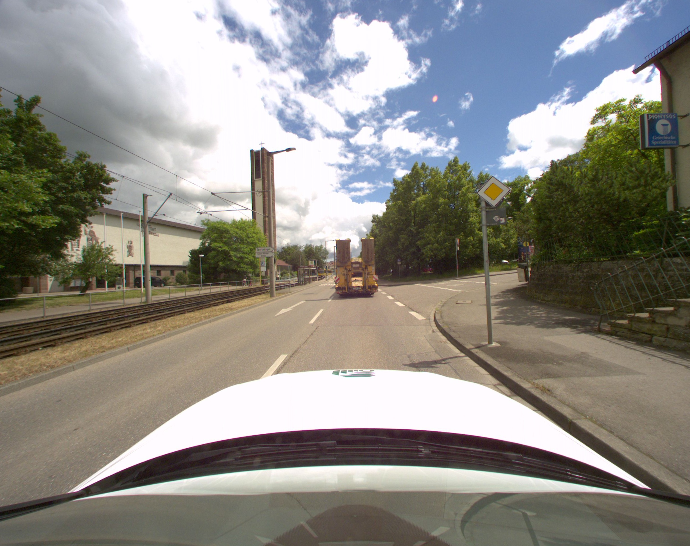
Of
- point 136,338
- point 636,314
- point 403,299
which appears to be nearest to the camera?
point 636,314

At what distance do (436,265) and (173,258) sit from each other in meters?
61.5

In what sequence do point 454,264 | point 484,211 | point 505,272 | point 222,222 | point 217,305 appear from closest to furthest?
1. point 217,305
2. point 505,272
3. point 484,211
4. point 454,264
5. point 222,222

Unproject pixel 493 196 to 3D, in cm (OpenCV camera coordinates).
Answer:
(266, -137, 478)

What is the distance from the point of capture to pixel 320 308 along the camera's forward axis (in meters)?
11.2

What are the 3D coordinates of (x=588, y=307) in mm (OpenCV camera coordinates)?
(6490, 972, 7022)

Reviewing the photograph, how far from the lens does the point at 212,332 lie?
22.7 ft

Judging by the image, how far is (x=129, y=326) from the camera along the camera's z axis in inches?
352

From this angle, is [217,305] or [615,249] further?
[217,305]

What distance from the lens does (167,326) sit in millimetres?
7636

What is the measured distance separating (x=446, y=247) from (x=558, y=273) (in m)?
18.8

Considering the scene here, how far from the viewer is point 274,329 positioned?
23.7 ft

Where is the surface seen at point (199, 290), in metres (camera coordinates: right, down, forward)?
(-16.98, 2.17, 29.09)

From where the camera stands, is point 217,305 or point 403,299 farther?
point 217,305

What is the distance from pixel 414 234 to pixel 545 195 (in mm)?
23230

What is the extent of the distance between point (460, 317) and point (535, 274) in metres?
4.68

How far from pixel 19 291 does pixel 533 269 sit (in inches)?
1098

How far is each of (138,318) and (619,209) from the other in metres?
16.2

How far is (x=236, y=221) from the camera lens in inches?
1652

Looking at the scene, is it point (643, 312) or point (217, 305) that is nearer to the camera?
point (643, 312)

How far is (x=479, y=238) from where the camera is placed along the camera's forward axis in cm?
2588

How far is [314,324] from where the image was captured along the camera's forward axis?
7.79 m

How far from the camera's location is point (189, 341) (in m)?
6.03
